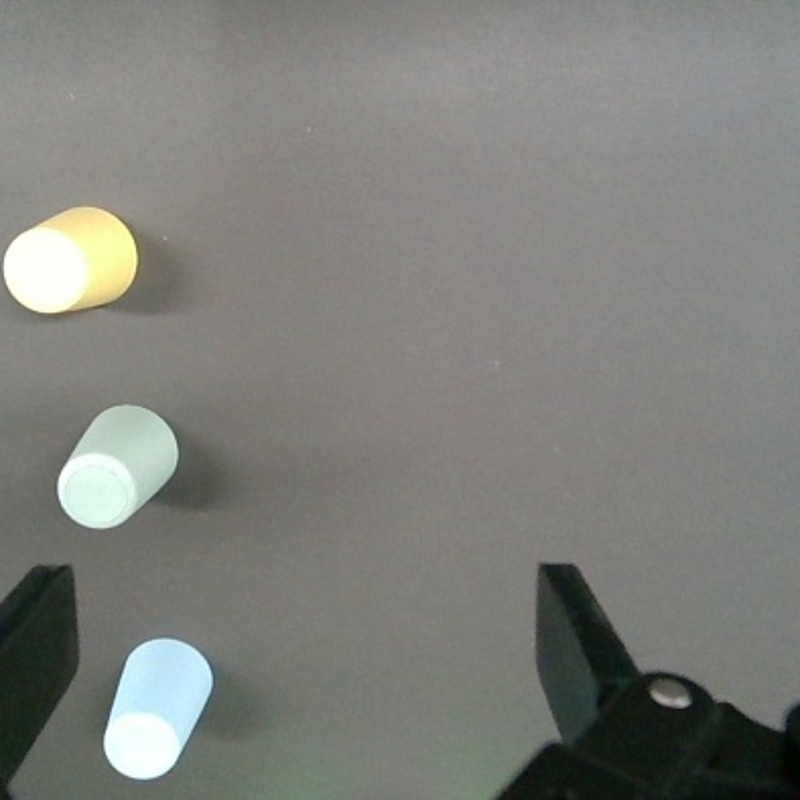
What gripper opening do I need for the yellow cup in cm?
Roughly 6.6 cm.

